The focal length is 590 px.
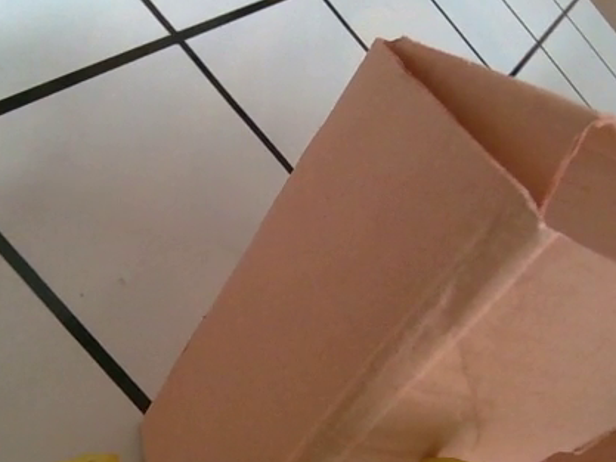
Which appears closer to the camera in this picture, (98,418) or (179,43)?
(98,418)

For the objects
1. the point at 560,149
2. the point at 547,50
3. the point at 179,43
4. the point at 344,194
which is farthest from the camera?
the point at 547,50

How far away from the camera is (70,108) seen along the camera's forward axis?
165 millimetres

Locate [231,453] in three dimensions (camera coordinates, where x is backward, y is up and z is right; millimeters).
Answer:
(-96, -38, -13)

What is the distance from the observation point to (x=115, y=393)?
134 millimetres

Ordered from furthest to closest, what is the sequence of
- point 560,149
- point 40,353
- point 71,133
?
1. point 71,133
2. point 40,353
3. point 560,149

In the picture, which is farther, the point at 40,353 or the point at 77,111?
the point at 77,111

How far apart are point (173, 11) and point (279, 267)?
149 mm

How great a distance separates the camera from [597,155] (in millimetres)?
67

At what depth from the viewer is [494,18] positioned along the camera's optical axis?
40.5 cm

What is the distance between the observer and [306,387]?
8.3cm

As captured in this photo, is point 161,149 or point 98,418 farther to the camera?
point 161,149

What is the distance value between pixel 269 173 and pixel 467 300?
14.2 cm

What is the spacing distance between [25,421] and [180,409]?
1.38 inches

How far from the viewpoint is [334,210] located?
0.291 feet

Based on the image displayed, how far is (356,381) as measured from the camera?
75mm

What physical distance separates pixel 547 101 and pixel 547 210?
12mm

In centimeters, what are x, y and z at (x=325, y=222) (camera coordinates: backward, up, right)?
(-9.0, 0.1, 0.3)

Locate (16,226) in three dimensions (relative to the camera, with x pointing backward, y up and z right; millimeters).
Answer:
(-139, 1, -72)

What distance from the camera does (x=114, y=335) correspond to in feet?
0.46

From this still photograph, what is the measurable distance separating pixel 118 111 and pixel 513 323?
0.455 ft

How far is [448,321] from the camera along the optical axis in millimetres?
69
